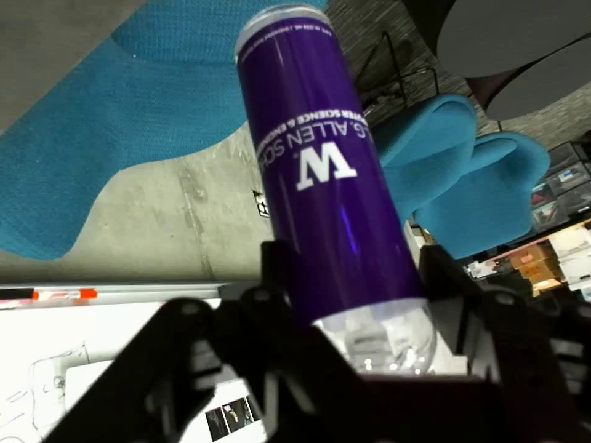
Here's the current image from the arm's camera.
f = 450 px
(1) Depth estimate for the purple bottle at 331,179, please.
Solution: 155 mm
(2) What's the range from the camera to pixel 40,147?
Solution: 727 mm
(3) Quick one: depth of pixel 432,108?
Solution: 1767 mm
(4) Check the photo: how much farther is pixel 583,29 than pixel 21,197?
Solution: 845 mm
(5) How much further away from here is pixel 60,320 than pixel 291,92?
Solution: 740 mm
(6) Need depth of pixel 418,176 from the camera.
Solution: 2216 mm
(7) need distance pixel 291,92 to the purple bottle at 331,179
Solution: 39 mm
